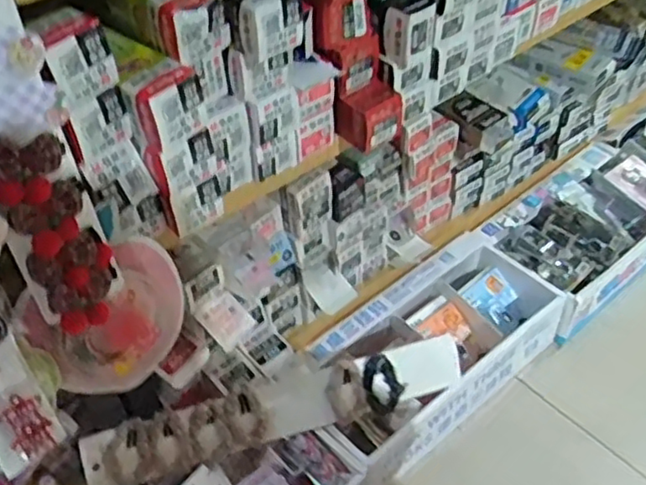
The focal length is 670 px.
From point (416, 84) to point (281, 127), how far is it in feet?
0.54

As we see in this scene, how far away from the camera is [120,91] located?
19.55 inches

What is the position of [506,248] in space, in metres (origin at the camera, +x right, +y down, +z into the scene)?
(0.266, 0.009, 0.976)

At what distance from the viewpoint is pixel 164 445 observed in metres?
0.70

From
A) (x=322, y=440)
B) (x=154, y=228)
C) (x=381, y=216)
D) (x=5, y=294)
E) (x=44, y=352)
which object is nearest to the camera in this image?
(x=5, y=294)

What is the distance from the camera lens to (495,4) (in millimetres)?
683

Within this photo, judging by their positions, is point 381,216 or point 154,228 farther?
point 381,216

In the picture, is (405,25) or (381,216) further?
(381,216)

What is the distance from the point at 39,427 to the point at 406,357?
43.0cm

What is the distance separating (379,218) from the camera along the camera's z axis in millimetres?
872

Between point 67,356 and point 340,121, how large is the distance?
32.8 cm

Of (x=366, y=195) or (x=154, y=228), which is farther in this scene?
(x=366, y=195)

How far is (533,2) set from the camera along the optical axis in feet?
2.52

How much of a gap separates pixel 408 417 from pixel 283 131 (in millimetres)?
406

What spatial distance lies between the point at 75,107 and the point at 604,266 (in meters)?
0.76

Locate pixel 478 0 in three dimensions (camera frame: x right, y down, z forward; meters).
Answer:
(0.149, -0.232, 0.648)

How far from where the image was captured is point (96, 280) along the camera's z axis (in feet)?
1.56

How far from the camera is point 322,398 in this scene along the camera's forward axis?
0.76 metres

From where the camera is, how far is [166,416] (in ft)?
2.33

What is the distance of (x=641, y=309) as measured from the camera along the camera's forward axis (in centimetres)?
104.1

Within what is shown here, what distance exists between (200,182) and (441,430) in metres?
0.49

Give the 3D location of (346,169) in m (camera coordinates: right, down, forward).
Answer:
(0.027, -0.087, 0.795)

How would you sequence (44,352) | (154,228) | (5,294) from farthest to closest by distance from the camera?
(154,228), (44,352), (5,294)
